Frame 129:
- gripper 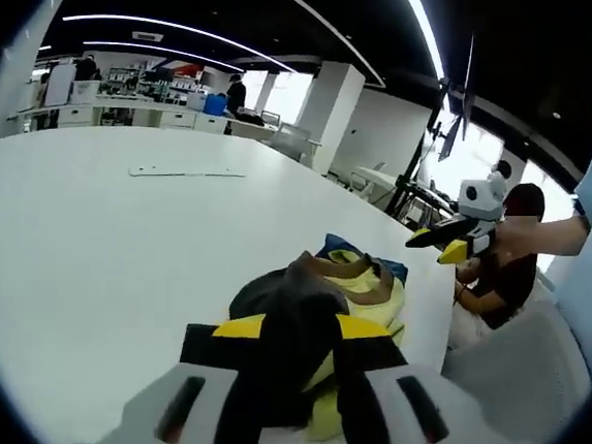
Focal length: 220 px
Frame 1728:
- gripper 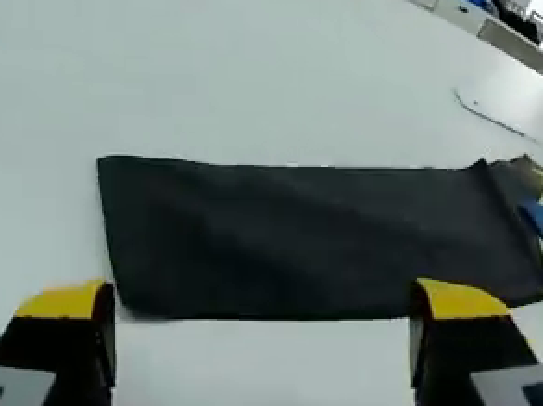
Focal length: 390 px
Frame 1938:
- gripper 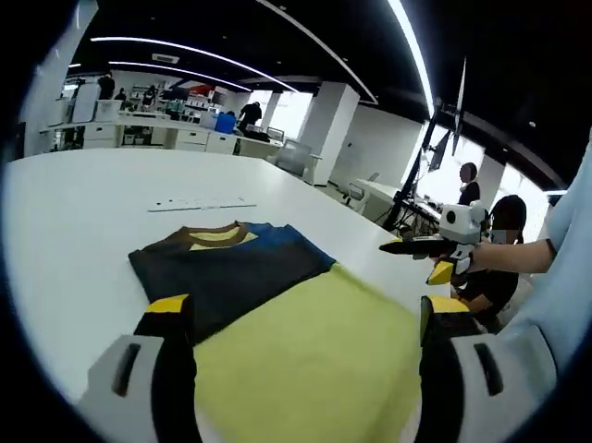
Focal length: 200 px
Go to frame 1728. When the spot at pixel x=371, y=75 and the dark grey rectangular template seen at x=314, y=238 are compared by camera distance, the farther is the spot at pixel x=371, y=75.
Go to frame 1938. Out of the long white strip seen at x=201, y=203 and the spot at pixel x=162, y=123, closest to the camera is the long white strip seen at x=201, y=203.
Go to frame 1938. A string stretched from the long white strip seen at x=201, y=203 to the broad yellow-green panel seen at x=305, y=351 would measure thirty-eight centimetres.
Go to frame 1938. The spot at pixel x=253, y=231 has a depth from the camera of thirty-eight centimetres.
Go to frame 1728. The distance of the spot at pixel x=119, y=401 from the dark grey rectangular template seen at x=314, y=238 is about thirteen centimetres.
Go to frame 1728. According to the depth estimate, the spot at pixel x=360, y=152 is twenty-nine centimetres from the camera.
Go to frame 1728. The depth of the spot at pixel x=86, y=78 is twenty-three centimetres.
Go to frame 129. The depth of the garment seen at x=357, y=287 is twenty centimetres.
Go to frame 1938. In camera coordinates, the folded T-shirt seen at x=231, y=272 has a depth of twenty-six centimetres.
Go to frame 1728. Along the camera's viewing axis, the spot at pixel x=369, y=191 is twenty-six centimetres out.
